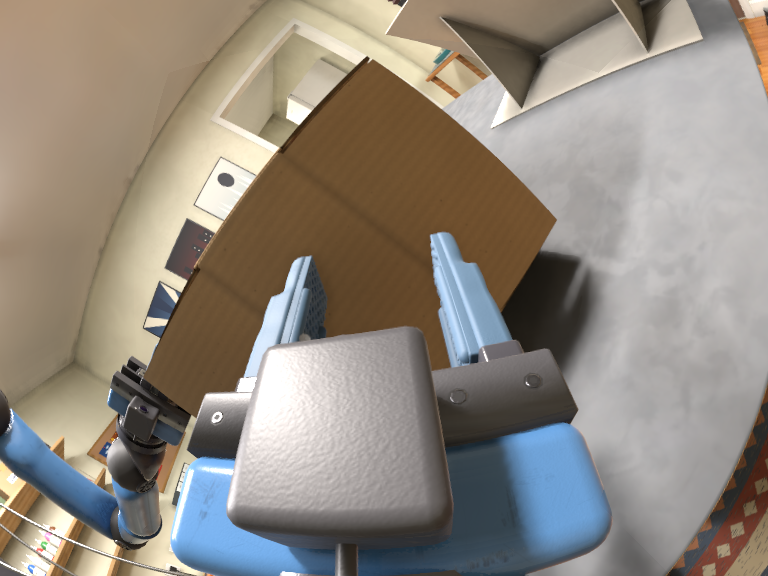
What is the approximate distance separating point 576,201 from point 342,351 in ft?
1.04

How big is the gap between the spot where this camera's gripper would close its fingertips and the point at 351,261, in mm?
55

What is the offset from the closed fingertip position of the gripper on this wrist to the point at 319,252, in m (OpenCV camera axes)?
(-0.038, -0.013, 0.047)

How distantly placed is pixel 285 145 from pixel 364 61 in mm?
91

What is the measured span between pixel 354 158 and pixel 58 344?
9.689 feet

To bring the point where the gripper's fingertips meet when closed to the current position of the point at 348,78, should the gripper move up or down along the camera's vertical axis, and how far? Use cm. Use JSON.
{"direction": "up", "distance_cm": 14.5}

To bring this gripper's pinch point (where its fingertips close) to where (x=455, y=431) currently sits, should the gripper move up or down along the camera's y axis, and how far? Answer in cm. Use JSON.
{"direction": "down", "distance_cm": 3.9}

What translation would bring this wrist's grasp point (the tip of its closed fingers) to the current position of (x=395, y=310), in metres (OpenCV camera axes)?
(0.012, 0.025, 0.060)

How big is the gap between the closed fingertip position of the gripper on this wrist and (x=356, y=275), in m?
0.06

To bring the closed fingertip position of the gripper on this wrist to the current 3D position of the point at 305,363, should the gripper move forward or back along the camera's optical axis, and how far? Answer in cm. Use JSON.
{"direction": "back", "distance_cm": 10.5}

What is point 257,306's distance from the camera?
0.661 ft

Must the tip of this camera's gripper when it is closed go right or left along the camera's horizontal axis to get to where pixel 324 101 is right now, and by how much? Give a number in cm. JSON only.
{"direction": "left", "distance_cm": 3.9}

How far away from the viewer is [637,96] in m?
0.23

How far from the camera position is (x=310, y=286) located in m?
0.14

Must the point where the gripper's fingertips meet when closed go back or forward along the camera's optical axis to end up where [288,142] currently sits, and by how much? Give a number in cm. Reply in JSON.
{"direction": "forward", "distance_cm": 4.1}

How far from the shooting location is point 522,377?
0.218 feet

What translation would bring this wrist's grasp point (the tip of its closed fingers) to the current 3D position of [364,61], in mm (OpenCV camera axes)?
(-11, -162, 42)

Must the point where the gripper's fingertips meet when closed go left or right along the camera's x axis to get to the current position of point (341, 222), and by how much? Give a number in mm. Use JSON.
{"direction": "left", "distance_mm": 24}

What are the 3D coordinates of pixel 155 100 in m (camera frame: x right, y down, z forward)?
(-1.656, -1.359, 1.604)

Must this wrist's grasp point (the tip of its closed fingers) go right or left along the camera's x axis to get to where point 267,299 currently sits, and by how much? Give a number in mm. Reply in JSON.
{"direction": "left", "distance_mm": 73}
